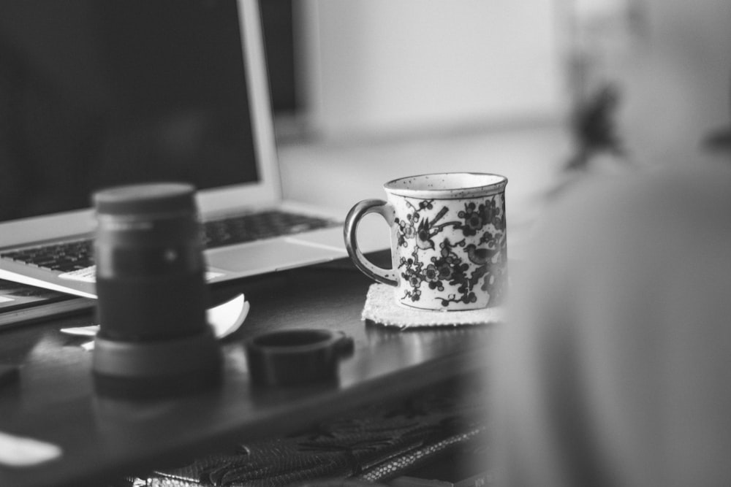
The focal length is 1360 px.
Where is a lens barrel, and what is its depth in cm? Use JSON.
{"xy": [151, 291], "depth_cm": 83.5}
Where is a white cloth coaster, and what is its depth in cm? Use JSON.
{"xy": [419, 317], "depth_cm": 96.2}
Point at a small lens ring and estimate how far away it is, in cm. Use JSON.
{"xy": [296, 356], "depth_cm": 83.6}
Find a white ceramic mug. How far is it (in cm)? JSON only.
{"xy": [440, 239], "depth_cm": 97.3}
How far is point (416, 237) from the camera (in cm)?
98.1
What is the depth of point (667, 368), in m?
0.572
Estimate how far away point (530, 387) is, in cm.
59.1
